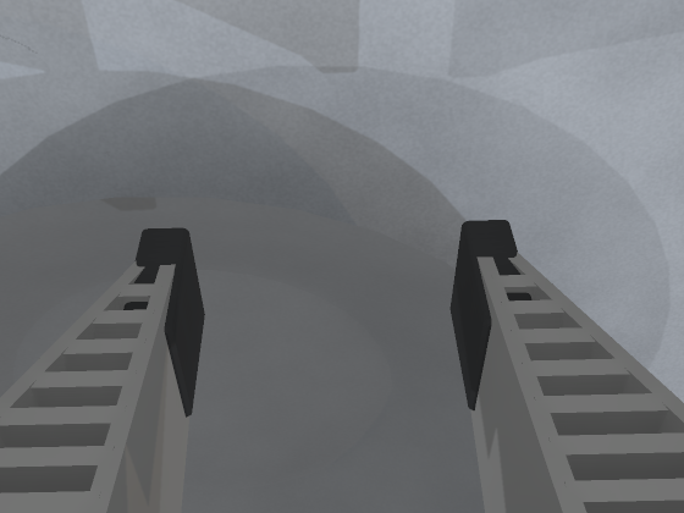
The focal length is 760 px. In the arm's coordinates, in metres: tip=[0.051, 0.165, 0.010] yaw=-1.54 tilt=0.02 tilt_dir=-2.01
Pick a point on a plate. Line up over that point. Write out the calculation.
Plate: at (277, 367)
Spot straight below the gripper: (318, 114)
Offset right in the image ≈ -0.012 m
Offset up in the image ≈ -0.070 m
Image right, in the arm's axes = (cos(yaw), sin(yaw)) = (cos(-1.54), sin(-1.54)) = (0.031, -1.000)
Image up, in the arm's axes = (-sin(yaw), cos(yaw)) = (1.000, 0.031)
Move = offset right × image right + offset up × image up = -0.012 × (0.031, -1.000) + (-0.070) × (1.000, 0.031) = (-0.070, 0.010) m
Goal = tip + move = (0.051, 0.165) + (-0.070, 0.010) = (-0.019, 0.175) m
Distance to move = √((-0.070)² + 0.010²) = 0.071 m
Already lined up (within 0.02 m)? 0.071 ≥ 0.02, so no
